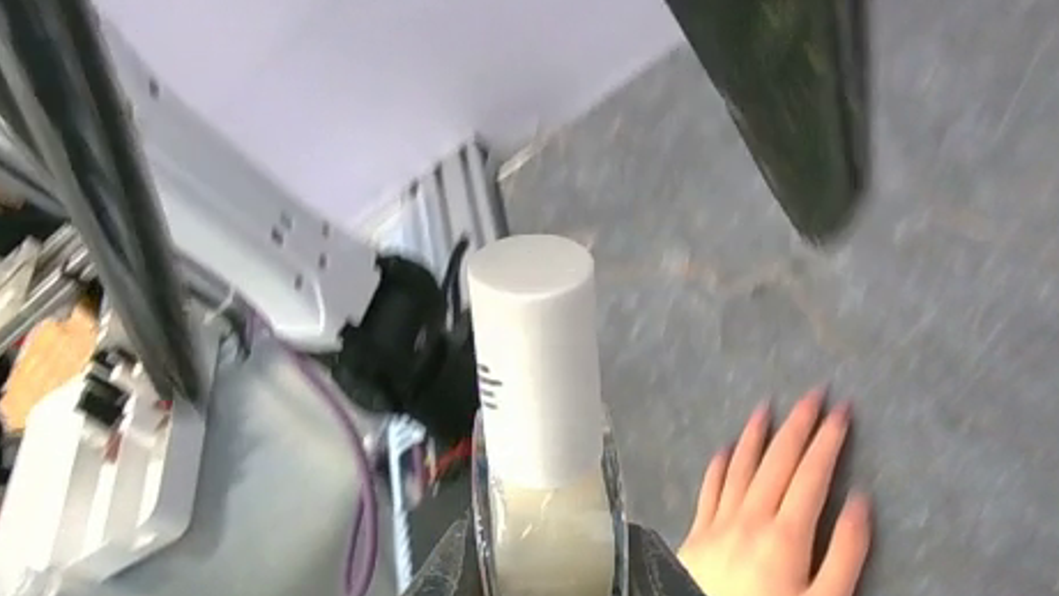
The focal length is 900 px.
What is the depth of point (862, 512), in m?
0.432
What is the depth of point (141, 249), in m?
0.091
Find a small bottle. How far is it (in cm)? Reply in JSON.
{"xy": [549, 488], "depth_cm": 12.3}
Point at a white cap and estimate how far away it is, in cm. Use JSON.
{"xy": [528, 281], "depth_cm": 10.7}
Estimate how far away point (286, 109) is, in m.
0.776
